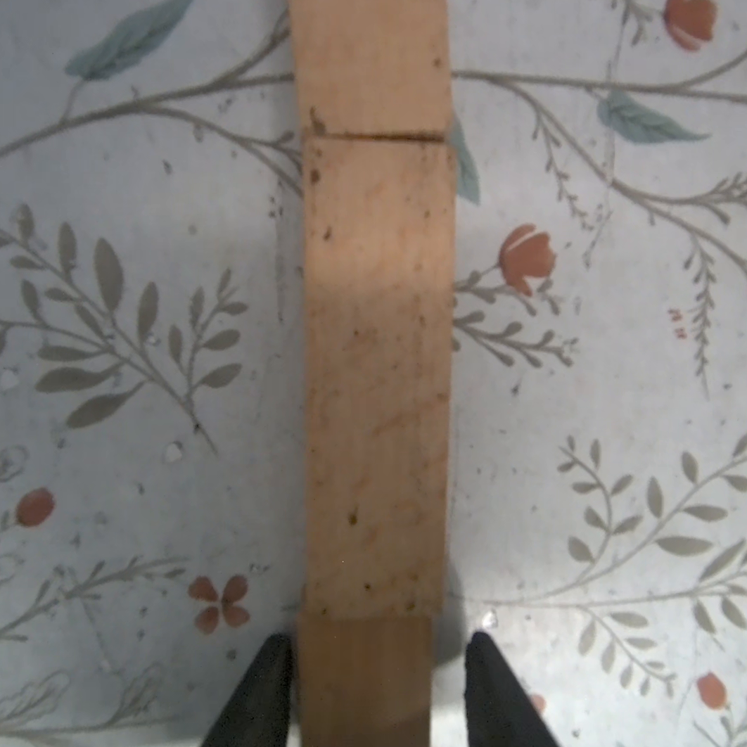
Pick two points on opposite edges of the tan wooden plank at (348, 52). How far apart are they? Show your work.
Physical size ≈ 2.4 cm
Endpoints: (293, 52), (448, 52)
Size in pixels = 448 − 293 = 155 px
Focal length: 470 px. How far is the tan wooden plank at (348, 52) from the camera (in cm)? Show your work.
Distance = focal length × physical size ÷ size in pixels = 470 × 2.4 ÷ 155 = 7.3 cm
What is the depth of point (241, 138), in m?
0.084
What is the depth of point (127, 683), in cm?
9.3
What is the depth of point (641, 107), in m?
0.090
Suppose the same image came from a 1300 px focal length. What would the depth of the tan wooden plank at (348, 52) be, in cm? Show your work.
Distance = focal length × physical size ÷ size in pixels = 1300 × 2.4 ÷ 155 = 20.1 cm
